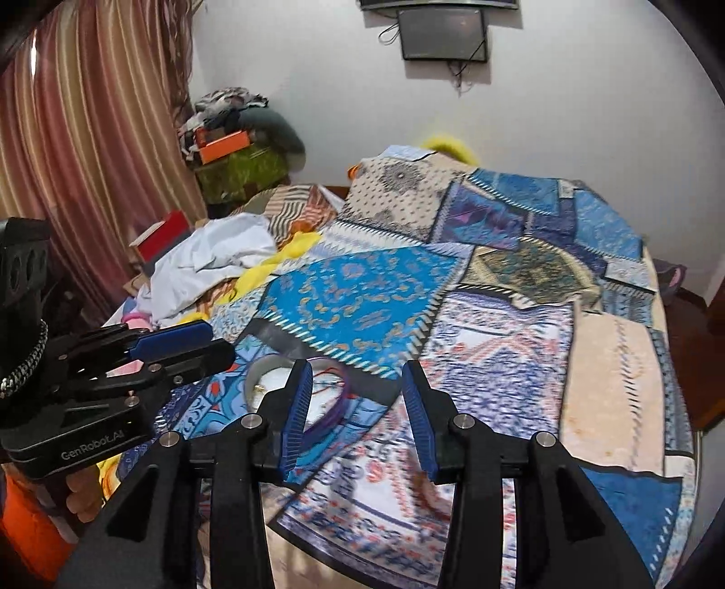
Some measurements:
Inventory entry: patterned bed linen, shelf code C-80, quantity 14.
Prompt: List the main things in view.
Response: A black gripper, a patchwork bedspread, a purple ring-shaped object, a striped curtain, a pile of clothes and a dark panel on the wall.

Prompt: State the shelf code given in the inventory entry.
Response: The shelf code is C-80.

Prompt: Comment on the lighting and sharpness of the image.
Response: The room is fairly evenly lit, and the image looks somewhat soft and smeared in its fine detail.

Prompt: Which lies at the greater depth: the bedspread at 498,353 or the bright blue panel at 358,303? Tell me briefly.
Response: The bright blue panel lies farther out.

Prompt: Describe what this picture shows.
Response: A black two-fingered gripper with blue pads reaches over a bed covered in a patchwork-patterned spread, with piled clothes and a striped curtain in the background.

